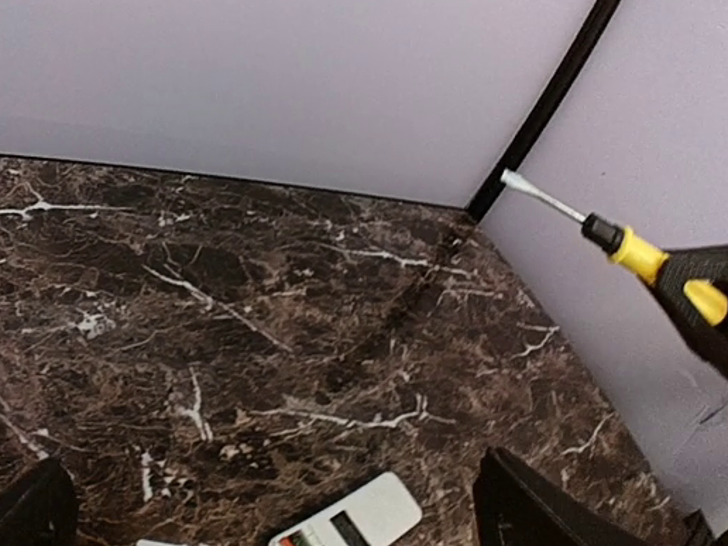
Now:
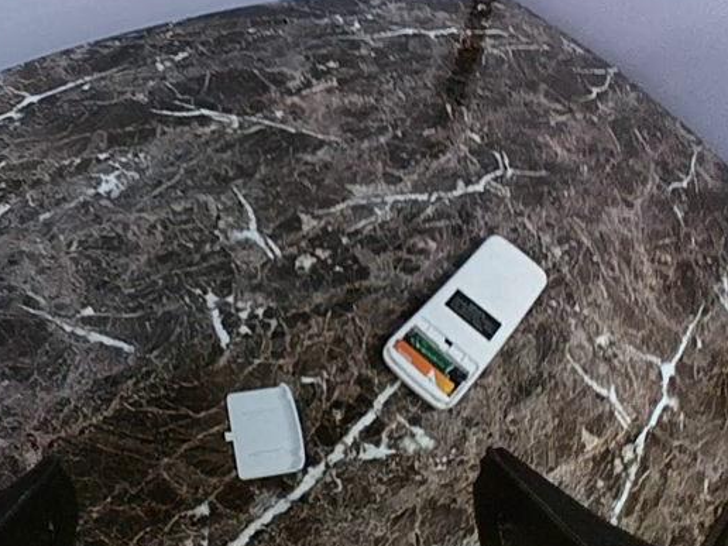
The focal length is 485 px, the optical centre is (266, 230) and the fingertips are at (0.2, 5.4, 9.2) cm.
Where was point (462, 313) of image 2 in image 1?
[341, 530]
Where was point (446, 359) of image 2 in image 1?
out of view
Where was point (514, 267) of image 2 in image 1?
[395, 503]
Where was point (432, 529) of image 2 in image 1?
out of view
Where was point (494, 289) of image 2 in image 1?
[373, 517]
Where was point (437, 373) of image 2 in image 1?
out of view
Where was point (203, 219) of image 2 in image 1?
[158, 387]
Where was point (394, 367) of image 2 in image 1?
out of view
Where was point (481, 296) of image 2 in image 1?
[361, 521]
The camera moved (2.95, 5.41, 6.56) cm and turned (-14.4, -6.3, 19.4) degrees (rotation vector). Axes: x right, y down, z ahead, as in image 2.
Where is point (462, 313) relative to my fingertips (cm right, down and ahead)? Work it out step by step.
Same point in image 1: (341, 530)
Lens distortion: too large to triangulate
Depth ≈ 27.5 cm
Right of the camera ≈ 11.9 cm
Down from the camera ≈ 5.1 cm
From the fingertips = (right, down, depth) − fingertips = (11.9, 5.1, 27.5) − (0.2, 5.4, 9.2) = (11.7, -0.3, 18.3) cm
Between the fingers? no
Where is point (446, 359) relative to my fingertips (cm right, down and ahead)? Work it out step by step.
Same point in image 1: out of view, so can't triangulate
Depth ≈ 26.2 cm
Right of the camera ≈ 10.5 cm
Down from the camera ≈ 7.5 cm
From the fingertips = (right, down, depth) − fingertips = (10.5, 7.5, 26.2) − (0.2, 5.4, 9.2) = (10.3, 2.1, 17.0) cm
Between the fingers? no
